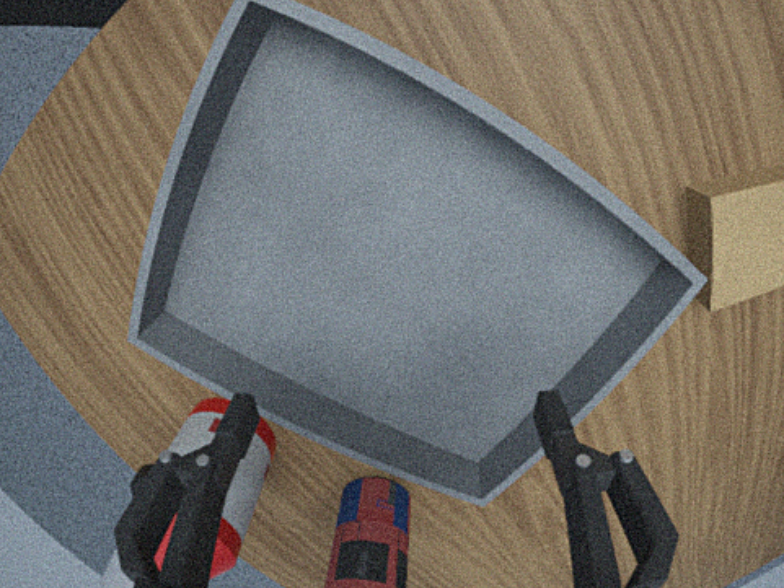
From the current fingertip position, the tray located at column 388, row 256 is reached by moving 0.5 centimetres to the left, 2.9 centimetres up and 7.8 centimetres forward.
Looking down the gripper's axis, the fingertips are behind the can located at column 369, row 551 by 1.5 centimetres.
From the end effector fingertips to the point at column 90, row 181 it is 22.0 centimetres.
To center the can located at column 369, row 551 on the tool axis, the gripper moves 2.1 centimetres to the left and 13.8 centimetres down.
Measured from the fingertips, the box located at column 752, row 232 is 19.8 centimetres away.
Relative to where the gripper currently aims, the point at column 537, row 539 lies 12.0 centimetres to the right and 24.3 centimetres down.
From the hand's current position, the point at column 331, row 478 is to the left.
